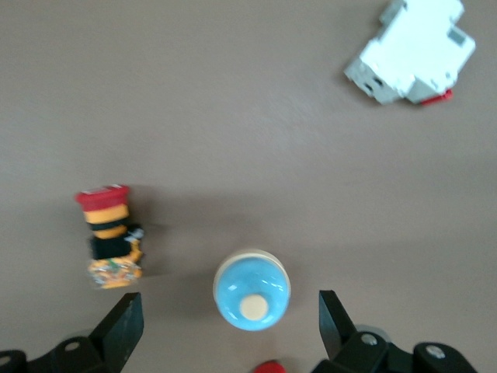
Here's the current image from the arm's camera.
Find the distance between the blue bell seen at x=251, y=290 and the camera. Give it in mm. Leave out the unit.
226
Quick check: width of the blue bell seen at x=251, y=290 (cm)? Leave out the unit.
6.2
